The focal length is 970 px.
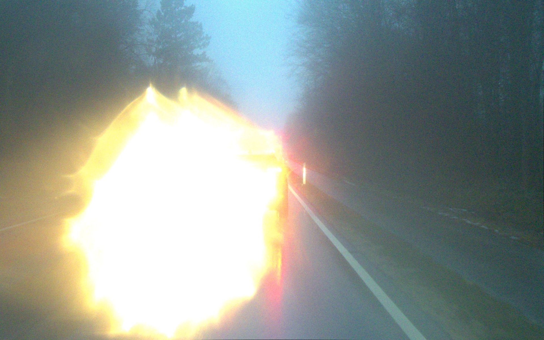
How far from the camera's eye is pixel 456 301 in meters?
10.2

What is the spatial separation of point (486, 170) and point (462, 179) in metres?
1.14

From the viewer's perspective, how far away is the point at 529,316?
9477 mm

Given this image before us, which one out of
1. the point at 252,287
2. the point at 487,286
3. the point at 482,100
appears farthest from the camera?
the point at 482,100

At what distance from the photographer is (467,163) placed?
133 ft

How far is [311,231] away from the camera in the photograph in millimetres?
20991

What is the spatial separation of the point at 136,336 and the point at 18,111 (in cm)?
4890

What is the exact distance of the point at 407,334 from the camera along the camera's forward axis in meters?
8.61

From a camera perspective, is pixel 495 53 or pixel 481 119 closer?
pixel 481 119

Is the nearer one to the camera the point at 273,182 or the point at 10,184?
the point at 273,182

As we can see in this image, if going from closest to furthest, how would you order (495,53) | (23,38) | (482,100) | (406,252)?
(406,252) → (482,100) → (495,53) → (23,38)

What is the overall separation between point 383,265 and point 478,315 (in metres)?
4.41

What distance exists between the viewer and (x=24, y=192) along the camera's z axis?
41.0m

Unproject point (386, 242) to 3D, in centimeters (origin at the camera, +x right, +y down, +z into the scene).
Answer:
(202, 131, 1686)

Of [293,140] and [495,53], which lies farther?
[495,53]

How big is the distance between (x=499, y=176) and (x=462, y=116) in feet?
9.79

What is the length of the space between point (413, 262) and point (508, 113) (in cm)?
3196

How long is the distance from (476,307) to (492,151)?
32538 mm

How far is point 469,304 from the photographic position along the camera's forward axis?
9963mm

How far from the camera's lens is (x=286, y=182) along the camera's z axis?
2105 cm

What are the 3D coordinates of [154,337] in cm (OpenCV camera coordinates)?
(-94, 138, 791)

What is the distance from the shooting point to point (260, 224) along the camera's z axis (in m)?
21.0

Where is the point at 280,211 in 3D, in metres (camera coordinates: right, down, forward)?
(0.22, 0.97, 21.06)
